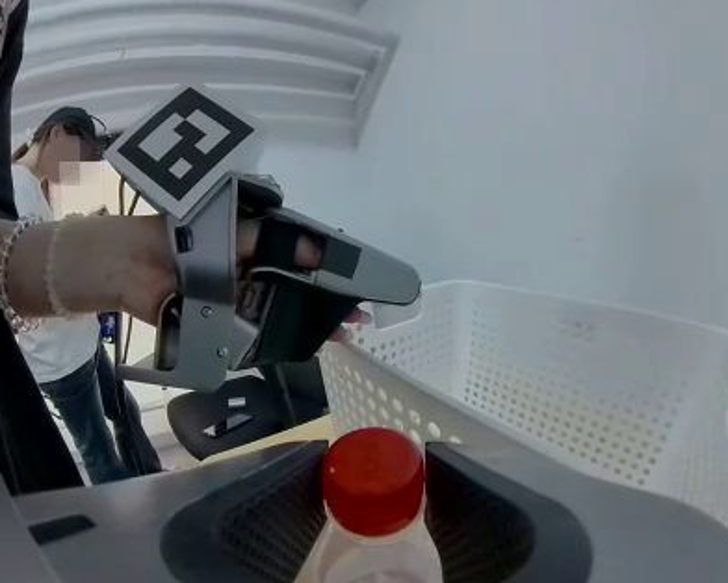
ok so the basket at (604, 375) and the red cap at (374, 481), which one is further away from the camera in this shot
basket
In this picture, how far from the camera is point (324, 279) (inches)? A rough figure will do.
6
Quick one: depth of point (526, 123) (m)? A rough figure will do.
0.70
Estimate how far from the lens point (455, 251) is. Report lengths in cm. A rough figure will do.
106
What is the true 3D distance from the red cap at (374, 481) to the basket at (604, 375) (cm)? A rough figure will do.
32
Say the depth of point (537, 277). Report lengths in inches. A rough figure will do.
30
